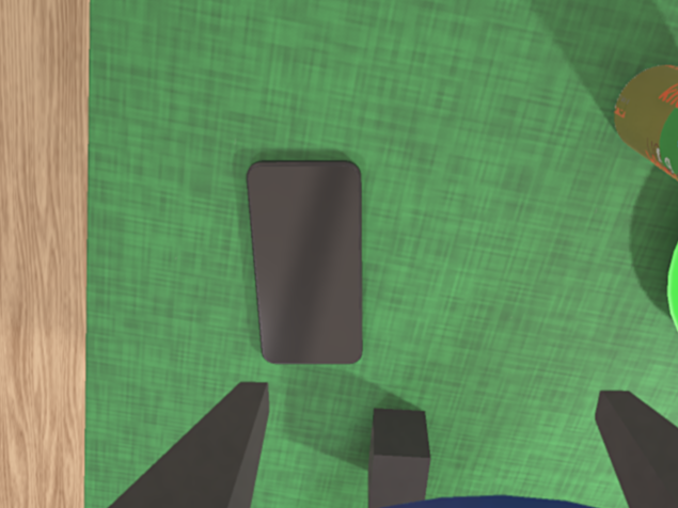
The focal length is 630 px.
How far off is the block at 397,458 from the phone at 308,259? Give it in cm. 15.3 centimeters
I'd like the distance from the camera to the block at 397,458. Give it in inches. 17.3 inches
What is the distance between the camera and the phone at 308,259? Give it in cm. 42.6 centimeters
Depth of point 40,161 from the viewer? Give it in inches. 45.7 inches
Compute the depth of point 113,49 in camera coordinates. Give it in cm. 38.3 centimeters
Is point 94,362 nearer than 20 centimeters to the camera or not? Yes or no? No
